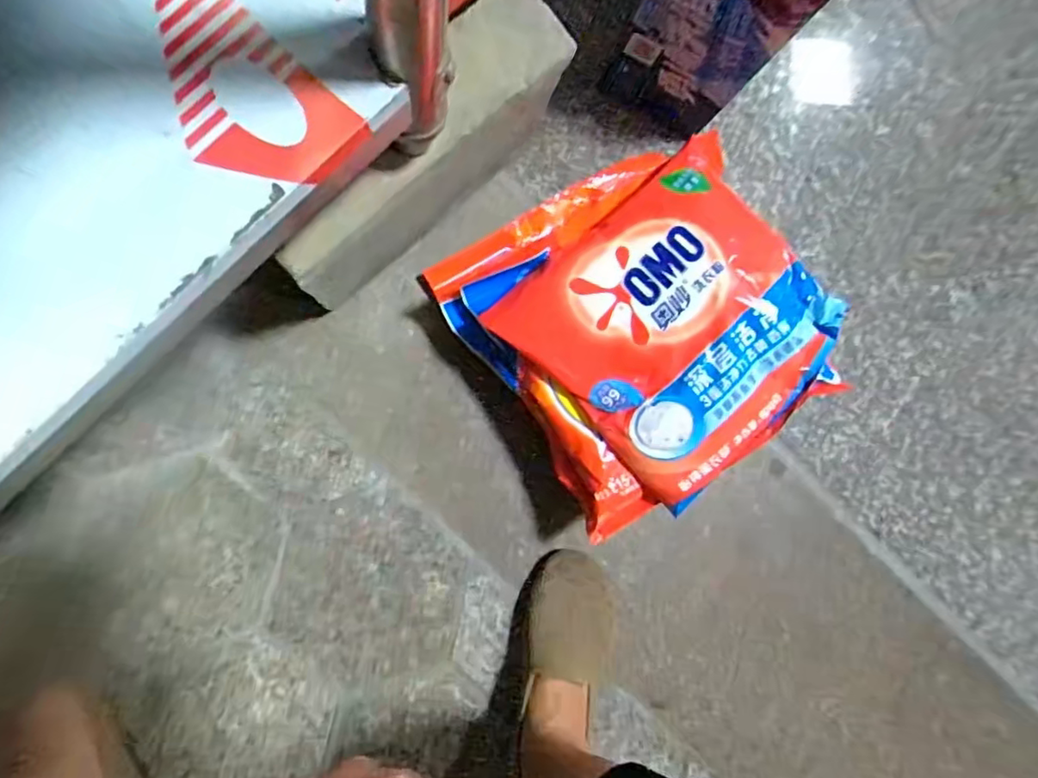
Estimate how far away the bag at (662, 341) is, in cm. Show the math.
Opposite edges: (485, 329), (717, 134)
Physical size ≈ 24.9 cm
Apparent size = sqrt((717 - 485)^2 + (329 - 134)^2) = 303 px
Focal length ≈ 610 px
Depth = focal length * physical size / apparent size = 610 * 24.9 / 303 = 50.1 cm
